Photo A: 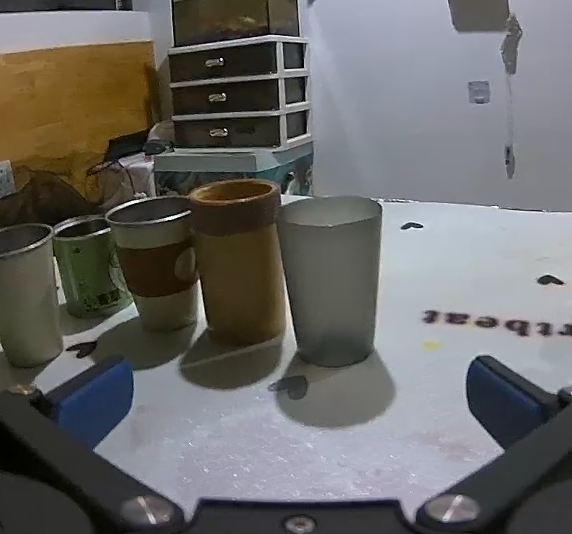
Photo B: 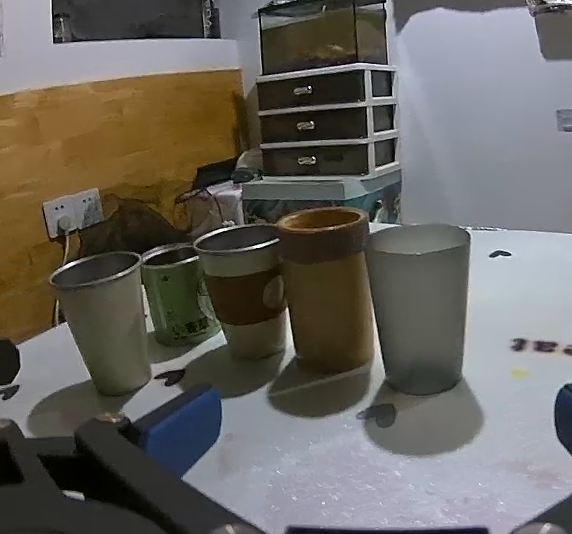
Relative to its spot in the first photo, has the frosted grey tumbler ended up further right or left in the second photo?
right

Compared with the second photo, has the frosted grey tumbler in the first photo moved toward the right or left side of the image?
left

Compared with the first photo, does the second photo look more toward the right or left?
left

